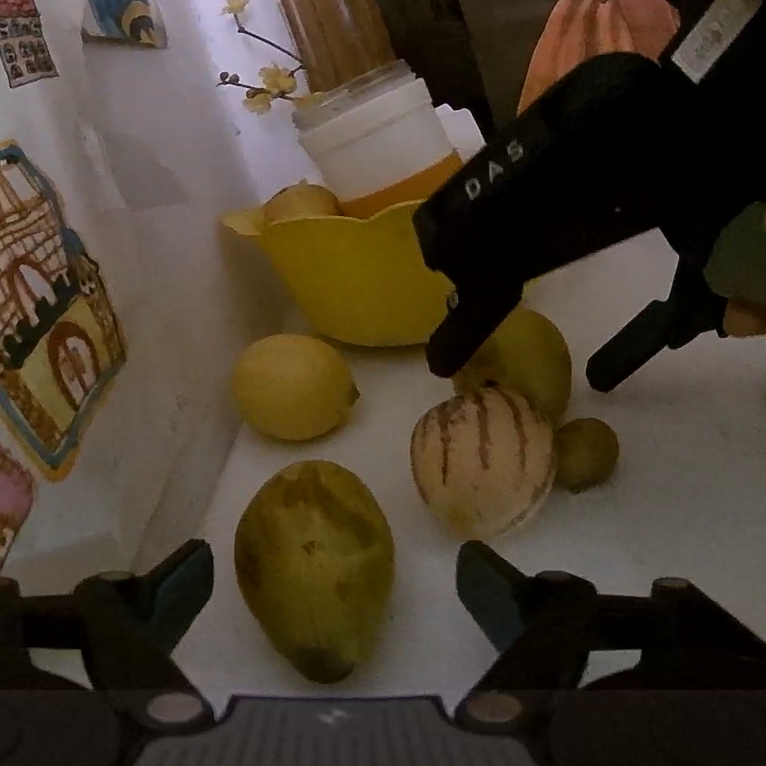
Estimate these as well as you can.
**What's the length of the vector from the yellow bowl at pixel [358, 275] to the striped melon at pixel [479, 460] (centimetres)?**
Just about 14.4 cm.

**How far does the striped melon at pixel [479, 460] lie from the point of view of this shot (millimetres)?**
It's about 166 mm away.

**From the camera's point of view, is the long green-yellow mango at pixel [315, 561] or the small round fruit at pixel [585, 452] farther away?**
The small round fruit is the farther one.

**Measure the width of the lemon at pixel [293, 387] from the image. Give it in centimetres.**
Maybe 5.8 cm.

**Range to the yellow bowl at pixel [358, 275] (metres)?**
The yellow bowl at pixel [358, 275] sits about 0.276 m away.

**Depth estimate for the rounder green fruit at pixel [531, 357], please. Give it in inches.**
8.0 in from the camera.

